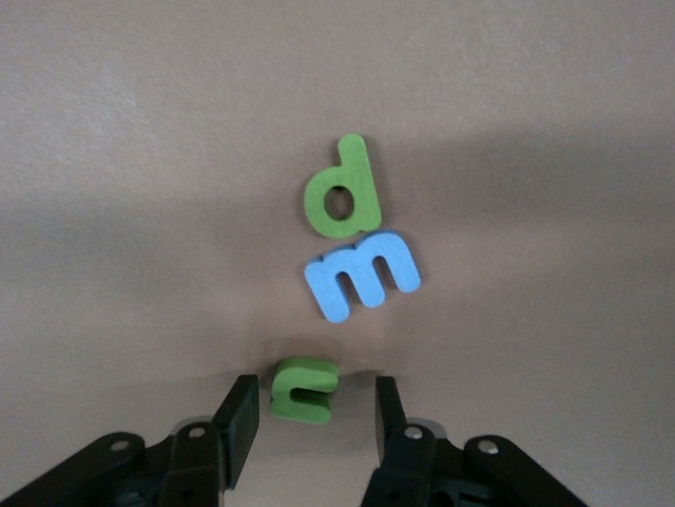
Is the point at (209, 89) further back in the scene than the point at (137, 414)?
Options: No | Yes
No
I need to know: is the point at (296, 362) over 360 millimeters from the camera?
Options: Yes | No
No
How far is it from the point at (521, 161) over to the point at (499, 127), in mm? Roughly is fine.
14 millimeters.
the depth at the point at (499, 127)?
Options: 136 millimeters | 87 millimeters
136 millimeters
